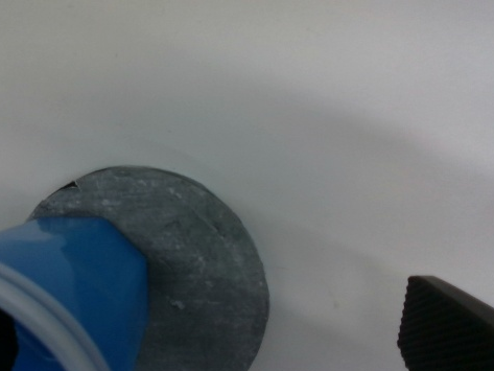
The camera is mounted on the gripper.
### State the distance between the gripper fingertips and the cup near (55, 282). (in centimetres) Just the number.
4.3

